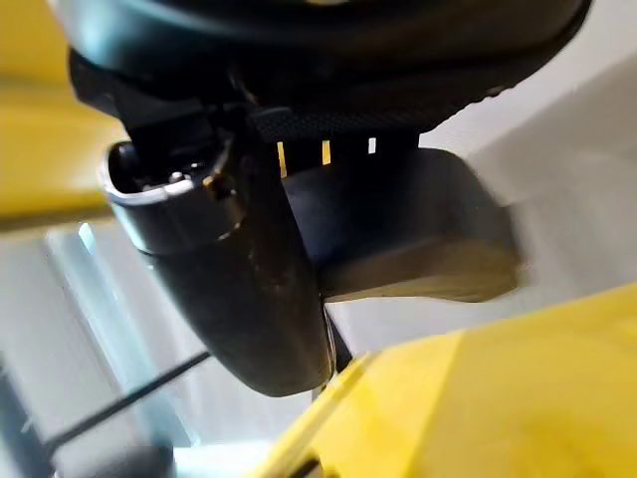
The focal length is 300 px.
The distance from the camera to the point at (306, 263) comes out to 77 millimetres.
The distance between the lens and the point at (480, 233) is 91 millimetres.
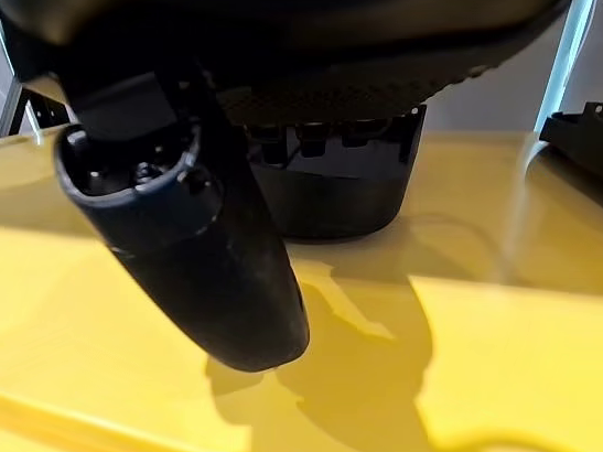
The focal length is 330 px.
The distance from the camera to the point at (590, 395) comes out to 103 millimetres.
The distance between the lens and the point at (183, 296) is 59 millimetres.
